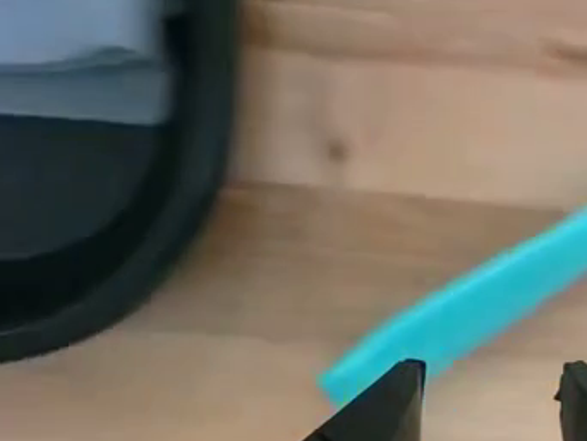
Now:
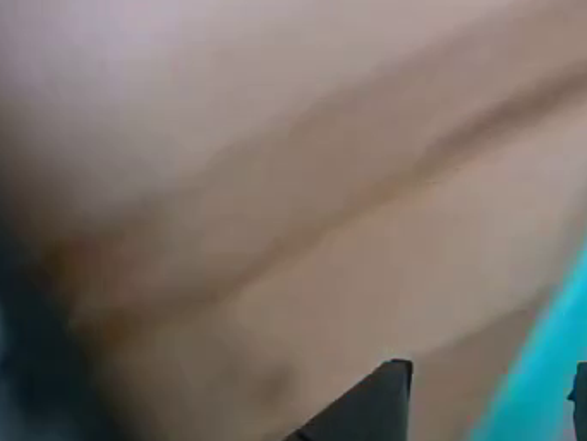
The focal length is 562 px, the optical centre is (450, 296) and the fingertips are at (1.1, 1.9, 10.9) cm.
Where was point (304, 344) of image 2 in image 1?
[378, 133]
